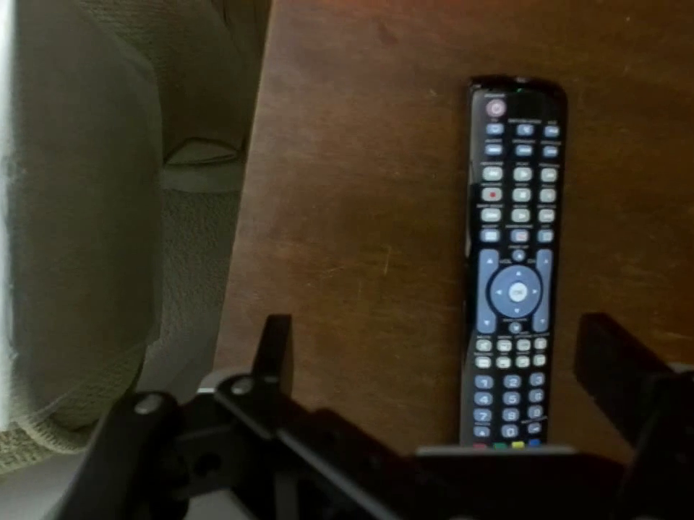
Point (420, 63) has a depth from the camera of 10.7 in.
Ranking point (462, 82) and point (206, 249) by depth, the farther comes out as point (206, 249).
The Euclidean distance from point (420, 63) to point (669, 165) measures 5.5 in.
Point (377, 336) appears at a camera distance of 11.3 in.
